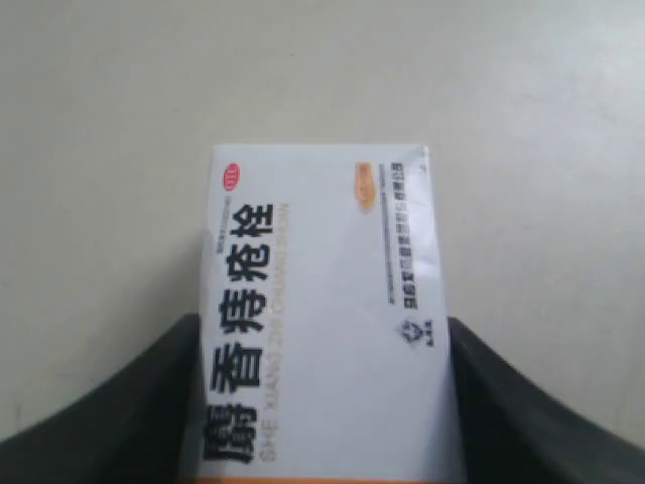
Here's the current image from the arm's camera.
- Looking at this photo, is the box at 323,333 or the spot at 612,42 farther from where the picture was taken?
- The spot at 612,42
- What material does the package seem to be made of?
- It seems to be made of thin cardboard.
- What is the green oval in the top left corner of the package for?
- The oval in that corner is red, not green, and it is marked OTC, the label for over-the-counter medicine.
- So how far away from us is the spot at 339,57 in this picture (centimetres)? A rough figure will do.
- Around 21 cm
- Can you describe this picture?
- A white medicine box with Chinese writing along its sides sits on or in front of a plain pale surface, with dark, blurry gripper fingers on either side of it.
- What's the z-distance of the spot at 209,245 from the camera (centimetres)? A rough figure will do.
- Around 10 cm
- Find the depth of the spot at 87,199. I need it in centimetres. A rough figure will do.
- Around 18 cm
